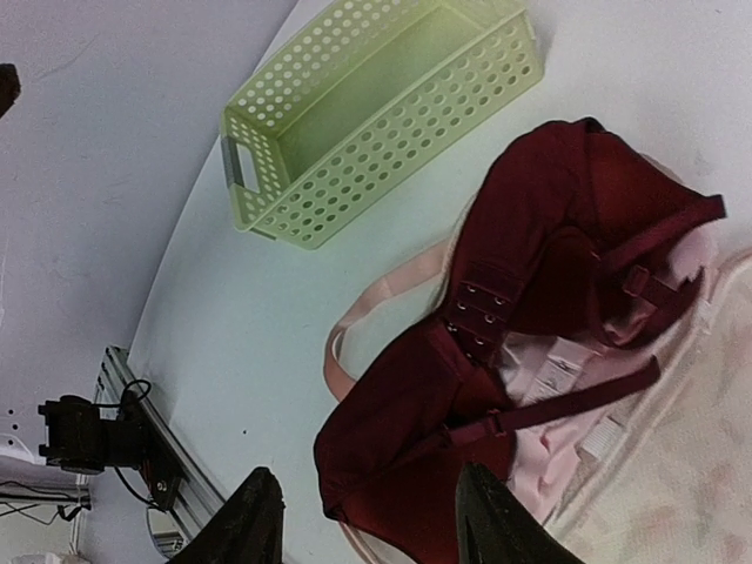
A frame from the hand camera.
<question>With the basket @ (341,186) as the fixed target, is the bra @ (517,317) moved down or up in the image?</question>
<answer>Up</answer>
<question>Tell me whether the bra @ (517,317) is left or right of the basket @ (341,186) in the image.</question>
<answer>Right</answer>
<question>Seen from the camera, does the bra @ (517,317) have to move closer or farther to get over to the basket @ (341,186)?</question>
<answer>Farther</answer>
